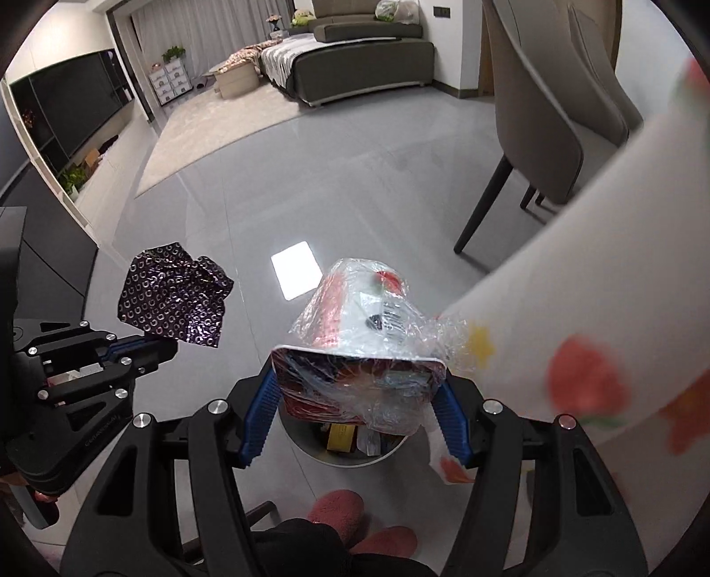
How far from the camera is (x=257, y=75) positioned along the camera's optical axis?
215.5 centimetres

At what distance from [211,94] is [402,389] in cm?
400.2

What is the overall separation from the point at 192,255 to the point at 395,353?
1.10m

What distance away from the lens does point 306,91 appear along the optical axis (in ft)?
4.66

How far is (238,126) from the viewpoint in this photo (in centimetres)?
162.1

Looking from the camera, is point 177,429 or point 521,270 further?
point 521,270

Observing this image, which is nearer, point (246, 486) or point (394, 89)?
point (246, 486)

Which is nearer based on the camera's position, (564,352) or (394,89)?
(564,352)

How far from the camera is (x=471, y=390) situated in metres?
0.09

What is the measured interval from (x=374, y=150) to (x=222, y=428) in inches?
52.11

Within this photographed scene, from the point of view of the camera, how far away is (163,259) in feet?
0.48

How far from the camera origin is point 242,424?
0.07 metres

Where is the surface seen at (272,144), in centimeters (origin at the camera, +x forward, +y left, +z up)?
(135.8, 46.7, 79.9)

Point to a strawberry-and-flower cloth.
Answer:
(599,310)

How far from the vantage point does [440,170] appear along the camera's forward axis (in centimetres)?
106.6

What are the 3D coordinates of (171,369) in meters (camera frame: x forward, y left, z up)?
(0.705, 0.586, -0.274)

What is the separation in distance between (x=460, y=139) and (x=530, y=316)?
4.760 ft

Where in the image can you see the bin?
(310, 439)

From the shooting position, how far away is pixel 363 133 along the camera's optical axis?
129.7cm

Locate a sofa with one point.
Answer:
(368, 49)
